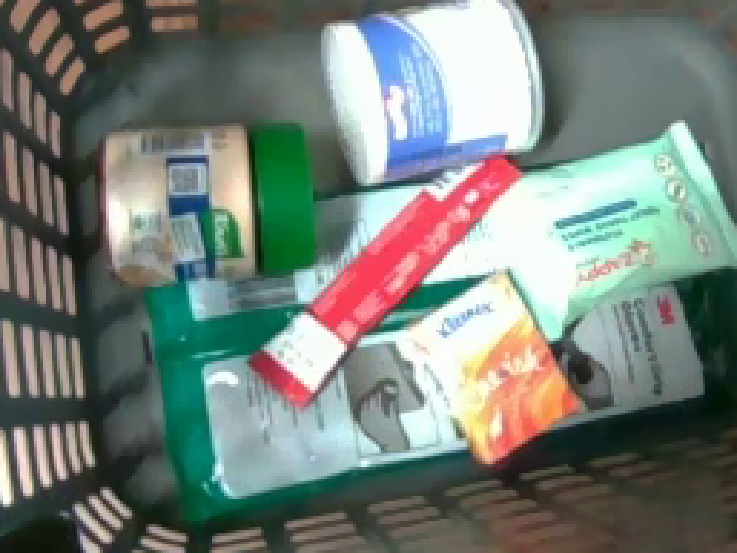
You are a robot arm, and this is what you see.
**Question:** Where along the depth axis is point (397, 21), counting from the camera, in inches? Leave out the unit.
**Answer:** 16.2

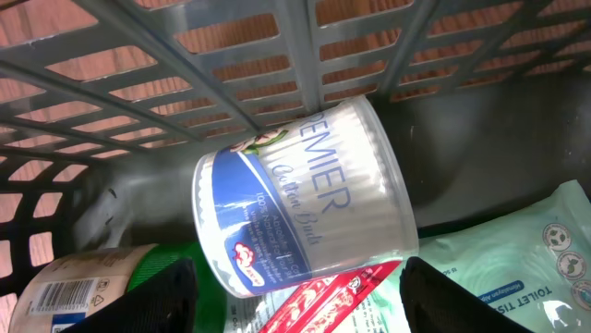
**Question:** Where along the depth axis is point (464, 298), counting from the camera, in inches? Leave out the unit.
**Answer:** 2.6

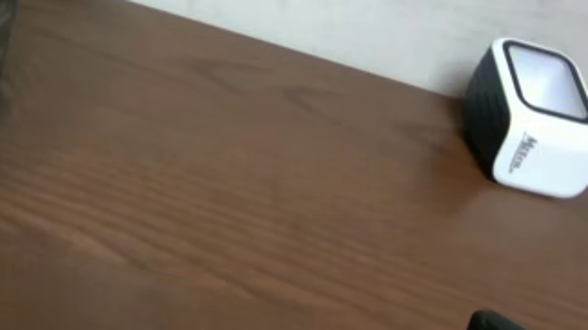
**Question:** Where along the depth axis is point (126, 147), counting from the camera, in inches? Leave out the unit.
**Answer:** 15.4

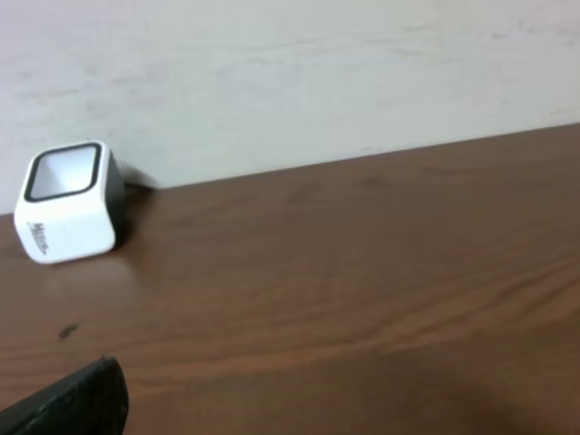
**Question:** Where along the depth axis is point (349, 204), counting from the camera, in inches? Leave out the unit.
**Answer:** 19.8

